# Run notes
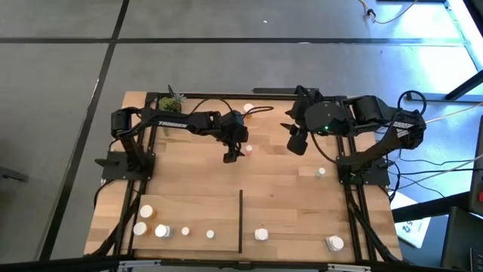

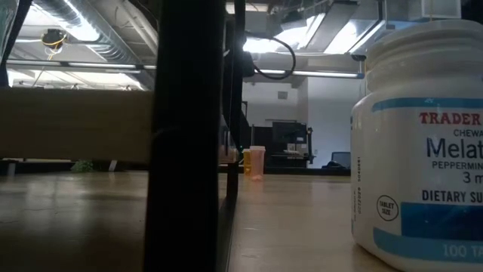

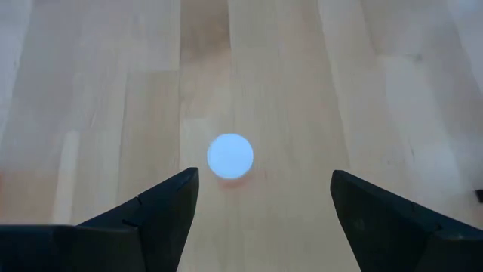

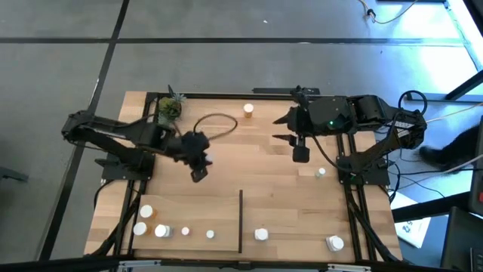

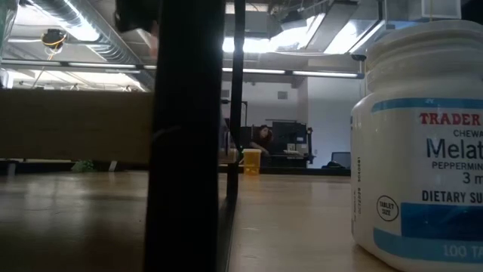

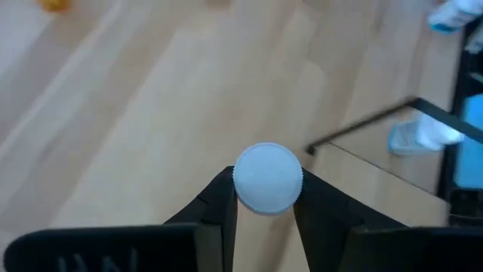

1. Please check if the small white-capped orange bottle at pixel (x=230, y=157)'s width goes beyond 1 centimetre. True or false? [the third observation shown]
true
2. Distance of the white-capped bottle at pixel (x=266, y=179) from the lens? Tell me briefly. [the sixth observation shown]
Estimated at 9.0 centimetres.
